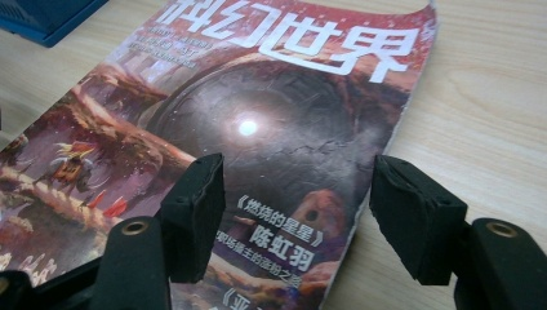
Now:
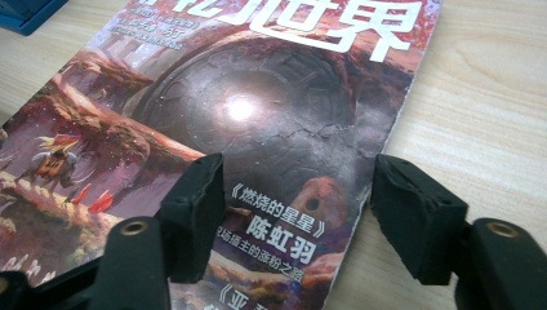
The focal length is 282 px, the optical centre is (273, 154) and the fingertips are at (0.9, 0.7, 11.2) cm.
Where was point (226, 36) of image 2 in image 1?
[237, 58]
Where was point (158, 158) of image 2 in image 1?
[170, 168]
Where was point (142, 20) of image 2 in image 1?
[158, 38]
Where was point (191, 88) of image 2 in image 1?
[203, 104]
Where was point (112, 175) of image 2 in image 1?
[127, 182]
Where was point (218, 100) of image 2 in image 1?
[227, 116]
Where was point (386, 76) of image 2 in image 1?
[384, 96]
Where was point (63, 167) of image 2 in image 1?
[80, 172]
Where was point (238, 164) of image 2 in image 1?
[244, 176]
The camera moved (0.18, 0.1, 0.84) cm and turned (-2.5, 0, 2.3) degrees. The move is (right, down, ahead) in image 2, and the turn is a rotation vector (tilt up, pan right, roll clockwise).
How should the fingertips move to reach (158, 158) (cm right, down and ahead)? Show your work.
Same point in image 1: (170, 168)
Lens distortion: small
Without the rotation = (170, 168) rotated by (2.5, 0, -2.3) degrees = (171, 160)
Shift in x = 171 - 158 = 13 px
Pixels from centre = 171 - 273 = -102 px
Depth = (focal length · move right - pixels from centre · move ahead) / shift = (282 · 0.18 - (-102) · 0.84) / 13 = (50.76 - (-85.68)) / 13 = 136.44 / 13 = 10.5 cm
Right of the camera = (x - centre x) · depth / focal length = (158 - 273) · 10.5 / 282 = -4.3 cm
Down from the camera = (y - centre y) · depth / focal length = (158 - 154) · 10.5 / 282 = 0.1 cm
From the fingertips = (right, down, depth) - fingertips = (-4.3, 0.1, 10.5) - (0.9, 0.7, 11.2) = (-5.2, -0.6, -0.7) cm
Between the fingers? no
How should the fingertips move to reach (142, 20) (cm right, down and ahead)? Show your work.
Same point in image 1: (158, 38)
Lens distortion: small
Without the rotation = (158, 38) rotated by (2.5, 0, -2.3) degrees = (151, 28)
Shift in x = 151 - 142 = 9 px, too small to triangulate
Estimated depth ≈ 17.3 cm
Right of the camera ≈ -8.1 cm
Down from the camera ≈ -8.4 cm
From the fingertips = (right, down, depth) - fingertips = (-8.1, -8.4, 17.3) - (0.9, 0.7, 11.2) = (-9.0, -9.1, 6.1) cm
Between the fingers? no
